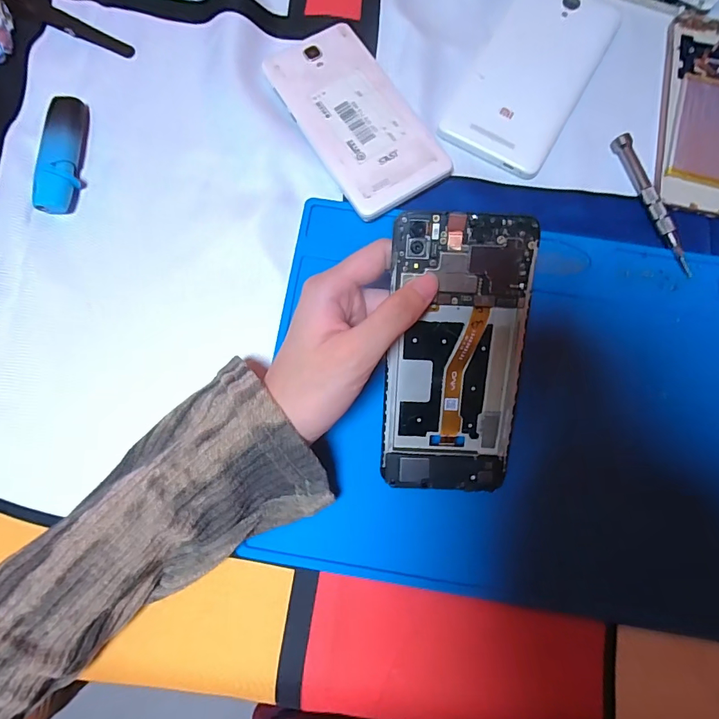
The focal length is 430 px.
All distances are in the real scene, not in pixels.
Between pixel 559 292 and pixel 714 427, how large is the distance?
122 mm

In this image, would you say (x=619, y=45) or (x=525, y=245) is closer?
(x=525, y=245)

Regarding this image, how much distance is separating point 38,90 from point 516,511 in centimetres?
43.5

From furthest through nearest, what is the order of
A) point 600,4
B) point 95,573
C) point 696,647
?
point 600,4 > point 696,647 > point 95,573

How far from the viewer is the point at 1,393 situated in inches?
10.55

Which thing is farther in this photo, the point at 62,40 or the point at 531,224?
the point at 62,40

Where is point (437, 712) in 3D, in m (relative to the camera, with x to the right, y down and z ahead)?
(0.046, 0.208, 0.251)

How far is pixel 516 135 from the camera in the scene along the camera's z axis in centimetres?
28.9

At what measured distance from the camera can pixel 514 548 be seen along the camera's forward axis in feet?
0.844

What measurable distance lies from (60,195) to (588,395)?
14.43 inches

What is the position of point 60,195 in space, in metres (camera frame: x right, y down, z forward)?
(-0.198, -0.108, 0.282)

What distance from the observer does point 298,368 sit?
0.207 metres

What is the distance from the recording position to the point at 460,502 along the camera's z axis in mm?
264

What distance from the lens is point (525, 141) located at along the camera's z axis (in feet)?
0.945

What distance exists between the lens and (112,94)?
0.307 meters

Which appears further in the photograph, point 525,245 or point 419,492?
point 419,492

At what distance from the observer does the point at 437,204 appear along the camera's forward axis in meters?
0.284

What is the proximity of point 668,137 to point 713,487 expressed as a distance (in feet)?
0.761

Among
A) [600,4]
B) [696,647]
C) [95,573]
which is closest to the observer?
[95,573]

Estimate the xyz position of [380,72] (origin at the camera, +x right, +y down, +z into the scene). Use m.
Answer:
(0.015, -0.200, 0.296)

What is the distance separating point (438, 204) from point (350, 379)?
15.4cm

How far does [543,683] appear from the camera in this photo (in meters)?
0.245

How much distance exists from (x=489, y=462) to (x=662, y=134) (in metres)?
0.259
